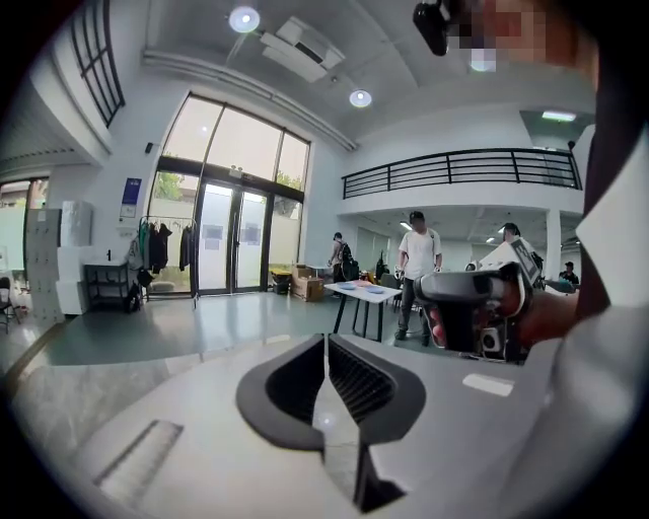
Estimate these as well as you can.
The estimated depth of pixel (x=268, y=249) from the camera is 3.50 metres.
The estimated depth of pixel (x=279, y=173) from the camera is 3.49 metres.
The estimated depth of pixel (x=202, y=138) from the camera is 2.09 metres.
The estimated depth of pixel (x=450, y=201) from the camera is 2.44 metres.
The estimated depth of pixel (x=284, y=237) from the camera is 3.80 metres.
The estimated depth of pixel (x=418, y=323) from the camera is 2.34 metres.
In camera coordinates, pixel (x=225, y=231) has a depth of 2.81 metres.
